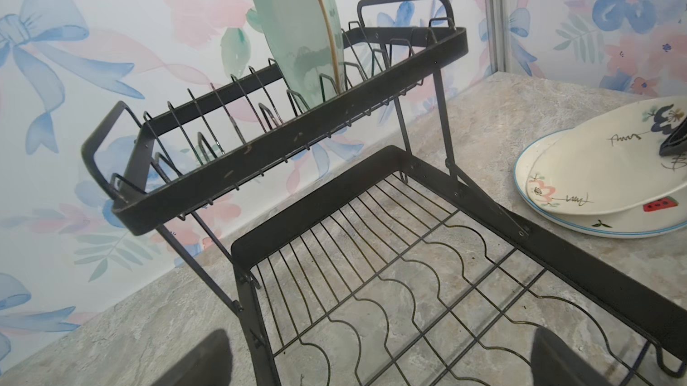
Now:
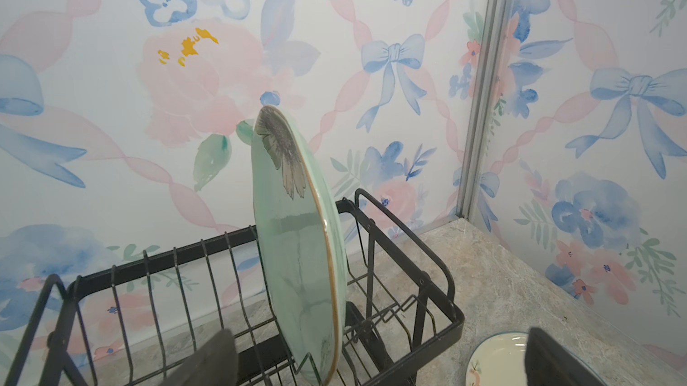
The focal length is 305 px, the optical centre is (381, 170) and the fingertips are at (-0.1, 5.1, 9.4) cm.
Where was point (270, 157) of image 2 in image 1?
out of view
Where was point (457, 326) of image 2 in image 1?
[462, 36]
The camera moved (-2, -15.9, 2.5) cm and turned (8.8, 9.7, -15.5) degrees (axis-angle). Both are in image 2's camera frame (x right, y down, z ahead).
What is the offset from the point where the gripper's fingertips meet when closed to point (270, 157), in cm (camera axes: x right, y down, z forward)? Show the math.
Same point in image 1: out of view, so can't triangulate
Depth by eye ≈ 27.5 cm
Right of the camera = (x - centre x) · depth / focal length = (270 - 381) · 27.5 / 305 = -10.0 cm
Down from the camera = (y - centre y) · depth / focal length = (157 - 170) · 27.5 / 305 = -1.2 cm
Offset = (right, down, depth) - fingertips = (-10.0, -1.2, 27.5) - (-0.1, 5.1, 9.4) = (-9.9, -6.3, 18.1) cm
If I closed now, would that point be between the fingertips? no
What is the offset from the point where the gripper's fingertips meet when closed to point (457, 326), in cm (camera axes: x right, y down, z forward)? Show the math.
Same point in image 1: (462, 36)
Lens distortion: small, but non-square pixels can throw off triangulation
Depth by eye ≈ 23.7 cm
Right of the camera ≈ 6.0 cm
Down from the camera ≈ 11.4 cm
Offset = (right, down, depth) - fingertips = (6.0, 11.4, 23.7) - (-0.1, 5.1, 9.4) = (6.1, 6.3, 14.3) cm
If I closed now, would that point be between the fingertips? no
